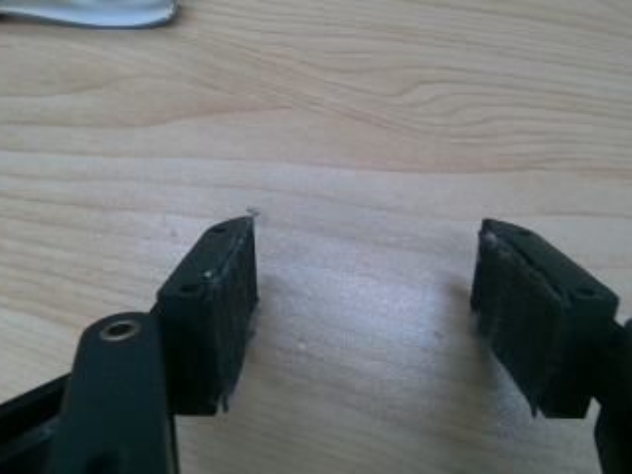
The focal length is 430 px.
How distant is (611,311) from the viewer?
2.34 inches

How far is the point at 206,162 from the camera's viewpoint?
0.425ft

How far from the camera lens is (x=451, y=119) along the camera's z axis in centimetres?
13.6

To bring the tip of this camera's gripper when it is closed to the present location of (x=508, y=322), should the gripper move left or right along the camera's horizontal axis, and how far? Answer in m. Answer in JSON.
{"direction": "right", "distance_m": 0.022}

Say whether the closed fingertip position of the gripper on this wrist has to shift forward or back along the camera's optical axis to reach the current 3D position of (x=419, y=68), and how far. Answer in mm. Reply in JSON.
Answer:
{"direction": "forward", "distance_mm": 36}

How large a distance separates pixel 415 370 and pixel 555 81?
4.41 inches

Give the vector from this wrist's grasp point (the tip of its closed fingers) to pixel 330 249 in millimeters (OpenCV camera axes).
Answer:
(-9, -3, 2)

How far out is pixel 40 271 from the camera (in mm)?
113

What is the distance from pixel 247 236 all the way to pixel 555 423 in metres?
0.078

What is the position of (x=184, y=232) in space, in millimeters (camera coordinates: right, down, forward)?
(-35, -1, 118)

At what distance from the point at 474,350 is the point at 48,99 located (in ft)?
0.499

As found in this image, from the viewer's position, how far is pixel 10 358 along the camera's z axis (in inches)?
4.03

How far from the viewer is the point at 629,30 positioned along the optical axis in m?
0.155

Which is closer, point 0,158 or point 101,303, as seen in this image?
point 101,303

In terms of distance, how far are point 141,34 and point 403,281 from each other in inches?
5.24

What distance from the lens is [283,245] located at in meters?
0.115

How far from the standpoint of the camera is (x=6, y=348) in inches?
4.08

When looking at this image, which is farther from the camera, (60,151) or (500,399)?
(60,151)

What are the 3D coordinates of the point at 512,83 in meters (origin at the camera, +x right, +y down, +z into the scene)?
(0.067, -0.052, 0.143)

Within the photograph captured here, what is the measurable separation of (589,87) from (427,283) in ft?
0.313

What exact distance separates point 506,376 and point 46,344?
0.355 ft

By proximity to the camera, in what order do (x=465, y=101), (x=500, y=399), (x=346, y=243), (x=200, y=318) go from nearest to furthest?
(x=200, y=318)
(x=500, y=399)
(x=346, y=243)
(x=465, y=101)

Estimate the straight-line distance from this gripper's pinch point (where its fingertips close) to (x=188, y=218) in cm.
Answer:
5.0

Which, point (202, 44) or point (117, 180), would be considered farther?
point (202, 44)

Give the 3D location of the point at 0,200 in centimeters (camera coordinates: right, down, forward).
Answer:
(-9.0, -1.0, 12.5)

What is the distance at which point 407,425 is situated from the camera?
9.2cm

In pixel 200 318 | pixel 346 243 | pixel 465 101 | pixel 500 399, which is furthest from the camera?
pixel 465 101
